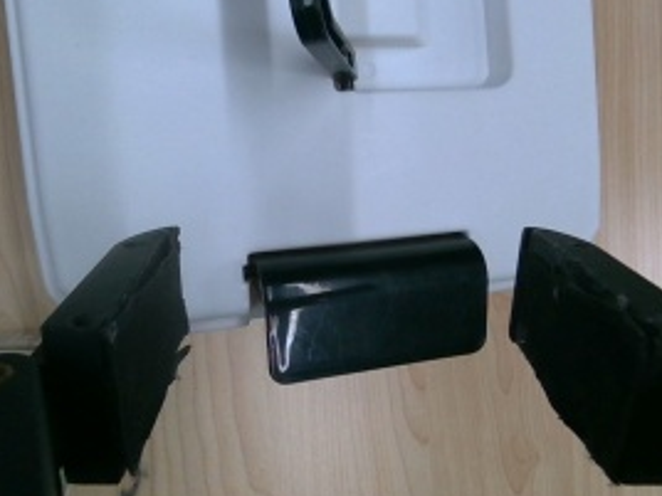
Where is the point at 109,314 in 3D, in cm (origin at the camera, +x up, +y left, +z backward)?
(-0.9, 2.9, -6.9)

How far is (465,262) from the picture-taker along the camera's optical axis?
0.521 ft

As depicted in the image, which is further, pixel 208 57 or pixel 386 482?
pixel 386 482

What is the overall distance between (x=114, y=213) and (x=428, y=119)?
0.309ft

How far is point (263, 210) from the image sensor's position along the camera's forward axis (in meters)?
0.15

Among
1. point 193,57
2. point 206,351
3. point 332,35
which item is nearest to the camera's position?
point 332,35

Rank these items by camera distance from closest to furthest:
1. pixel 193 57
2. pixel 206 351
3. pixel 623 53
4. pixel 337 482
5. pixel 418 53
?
1. pixel 193 57
2. pixel 418 53
3. pixel 206 351
4. pixel 337 482
5. pixel 623 53

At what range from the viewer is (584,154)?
7.02 inches

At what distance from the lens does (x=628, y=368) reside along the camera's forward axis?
72 mm

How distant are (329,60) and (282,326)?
0.229 feet

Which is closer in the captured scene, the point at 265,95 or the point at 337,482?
the point at 265,95

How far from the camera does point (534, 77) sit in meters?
0.17

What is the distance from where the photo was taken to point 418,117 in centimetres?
16.1

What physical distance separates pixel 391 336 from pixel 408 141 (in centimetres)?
5.7

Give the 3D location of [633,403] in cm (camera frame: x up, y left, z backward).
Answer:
(-2.0, -3.9, -7.2)

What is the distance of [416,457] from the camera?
0.33 m

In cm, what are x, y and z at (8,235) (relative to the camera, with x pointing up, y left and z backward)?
(0.6, 16.0, -25.8)

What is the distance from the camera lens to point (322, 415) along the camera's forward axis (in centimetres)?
31.0

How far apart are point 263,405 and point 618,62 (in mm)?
311

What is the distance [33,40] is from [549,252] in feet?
0.43

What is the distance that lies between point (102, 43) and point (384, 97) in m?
0.08

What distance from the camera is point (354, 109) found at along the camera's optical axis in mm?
155

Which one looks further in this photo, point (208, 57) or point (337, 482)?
point (337, 482)
